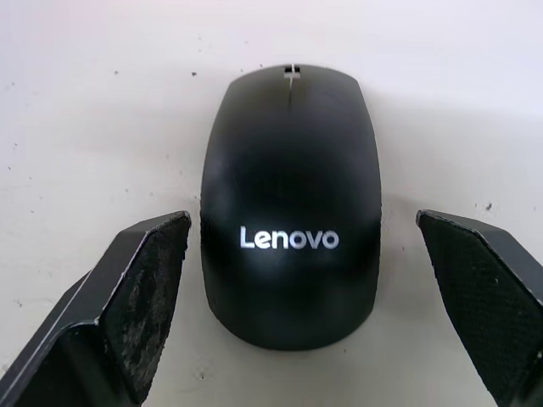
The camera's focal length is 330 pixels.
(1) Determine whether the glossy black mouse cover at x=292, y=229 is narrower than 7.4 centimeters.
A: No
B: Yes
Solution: B: Yes
